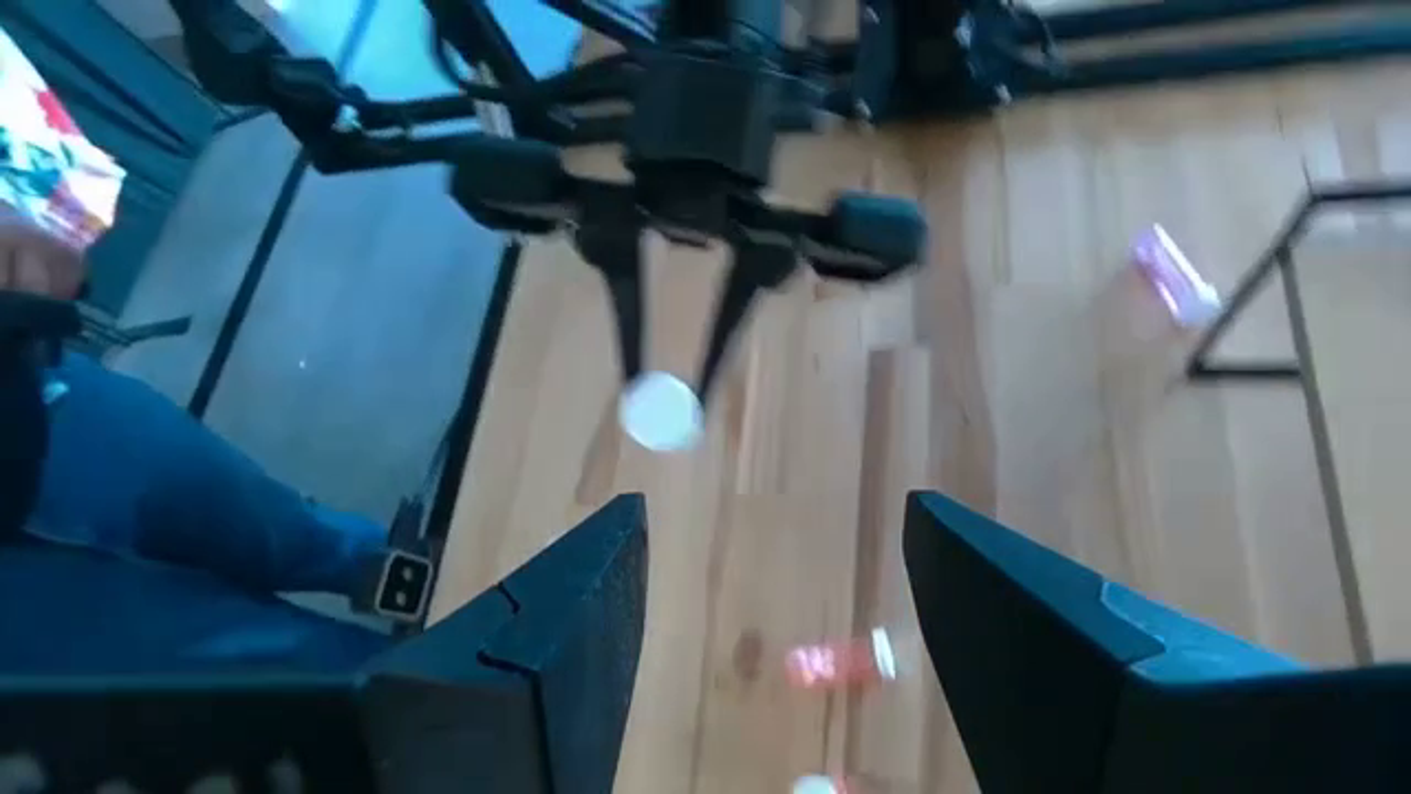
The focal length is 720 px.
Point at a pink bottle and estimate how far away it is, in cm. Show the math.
Location: (1187, 294)
Opposite edges: (1138, 237), (1208, 319)
Size in the image = √((1208 - 1138)² + (319 - 237)²) = 108 px
True size ≈ 7.3 cm
Distance from the camera = focal length × true size / size in the image = 720 × 7.3 / 108 = 48.7 cm
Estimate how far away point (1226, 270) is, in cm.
47.0
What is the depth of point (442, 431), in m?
0.587
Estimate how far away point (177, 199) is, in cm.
212.9
